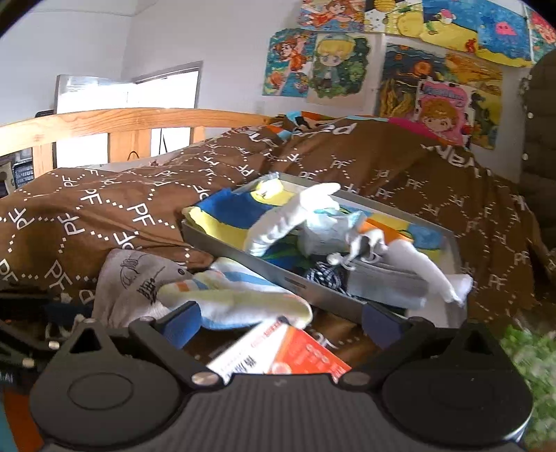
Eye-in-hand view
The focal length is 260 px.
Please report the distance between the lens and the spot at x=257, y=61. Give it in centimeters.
110.3 centimeters.

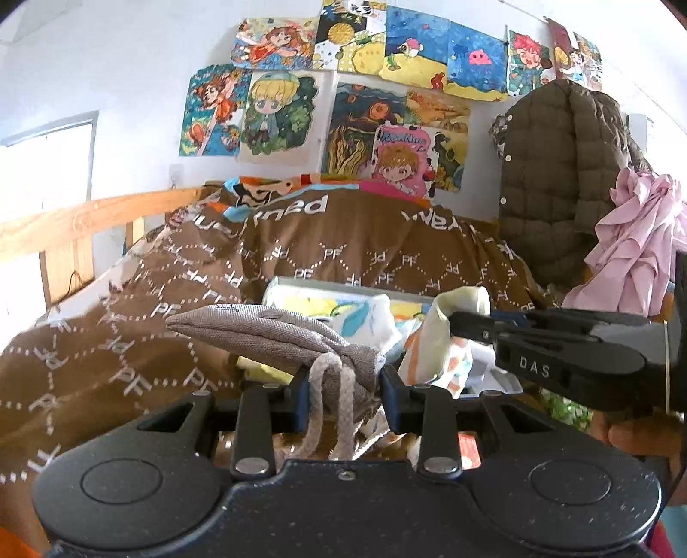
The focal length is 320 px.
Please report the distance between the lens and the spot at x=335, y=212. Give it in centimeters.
71.4 centimeters.

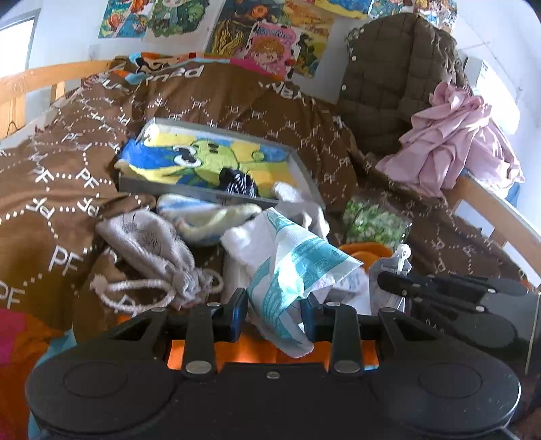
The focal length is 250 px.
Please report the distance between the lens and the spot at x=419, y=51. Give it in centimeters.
62.3 centimeters.

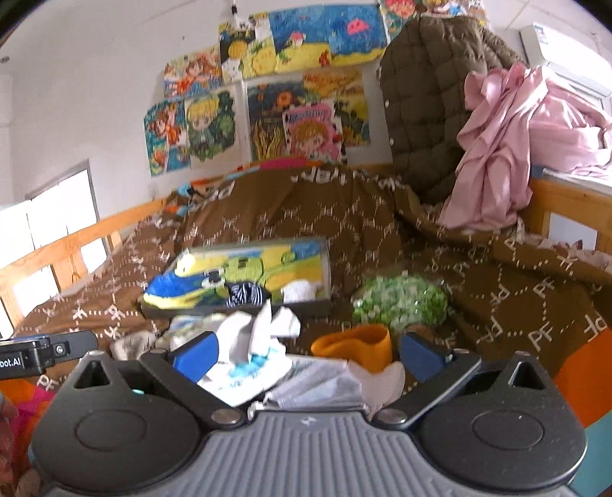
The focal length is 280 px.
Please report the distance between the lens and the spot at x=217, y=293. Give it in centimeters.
55.6 centimeters.

